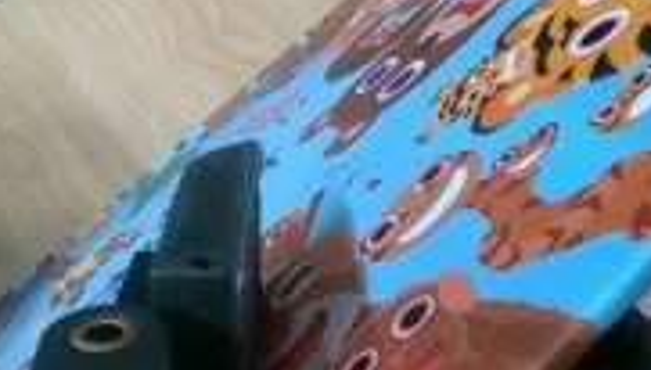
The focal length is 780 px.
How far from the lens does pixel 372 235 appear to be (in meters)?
0.11

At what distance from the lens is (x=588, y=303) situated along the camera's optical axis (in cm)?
6.6

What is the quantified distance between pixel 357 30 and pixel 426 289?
0.18 meters

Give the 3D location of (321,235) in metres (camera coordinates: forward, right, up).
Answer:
(0.133, -0.001, -0.009)

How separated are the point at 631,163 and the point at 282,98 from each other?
185 mm

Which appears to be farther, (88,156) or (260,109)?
(88,156)

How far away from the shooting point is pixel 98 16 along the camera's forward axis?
0.43 metres

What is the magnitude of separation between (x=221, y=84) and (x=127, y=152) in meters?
0.05

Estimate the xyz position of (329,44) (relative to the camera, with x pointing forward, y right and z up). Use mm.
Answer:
(263, 1, 47)

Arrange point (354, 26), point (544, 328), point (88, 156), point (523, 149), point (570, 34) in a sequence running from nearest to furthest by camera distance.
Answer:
point (544, 328)
point (523, 149)
point (570, 34)
point (354, 26)
point (88, 156)

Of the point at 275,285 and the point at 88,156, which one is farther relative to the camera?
the point at 88,156

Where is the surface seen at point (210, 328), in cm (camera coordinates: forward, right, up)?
(7.9, -1.2, -1.5)

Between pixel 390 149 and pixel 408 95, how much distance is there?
2.6 centimetres

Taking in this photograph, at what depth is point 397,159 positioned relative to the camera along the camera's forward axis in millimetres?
133

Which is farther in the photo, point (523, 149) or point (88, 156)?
point (88, 156)

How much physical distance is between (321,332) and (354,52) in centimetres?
15.0

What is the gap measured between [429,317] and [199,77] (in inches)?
11.88

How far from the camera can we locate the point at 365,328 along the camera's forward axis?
0.09 metres

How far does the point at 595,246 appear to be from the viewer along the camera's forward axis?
0.07 meters

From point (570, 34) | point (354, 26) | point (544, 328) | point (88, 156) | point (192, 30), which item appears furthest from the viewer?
point (192, 30)

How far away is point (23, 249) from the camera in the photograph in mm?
337

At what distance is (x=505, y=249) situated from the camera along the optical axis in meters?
0.08

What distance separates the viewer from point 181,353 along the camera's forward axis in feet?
0.26
